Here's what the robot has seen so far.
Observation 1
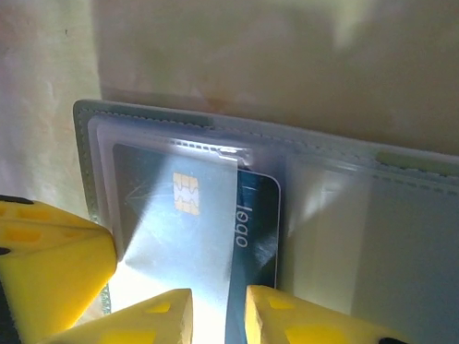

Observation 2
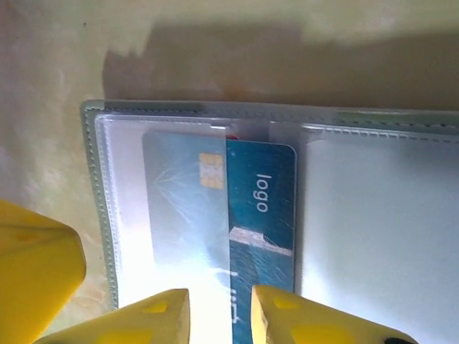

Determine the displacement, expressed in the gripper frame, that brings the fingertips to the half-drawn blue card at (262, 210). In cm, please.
1.2 cm to the right / 1.7 cm up / 2.0 cm forward
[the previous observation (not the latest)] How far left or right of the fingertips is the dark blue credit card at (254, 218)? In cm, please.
0.8 cm to the right
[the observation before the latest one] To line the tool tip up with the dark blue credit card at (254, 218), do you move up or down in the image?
up
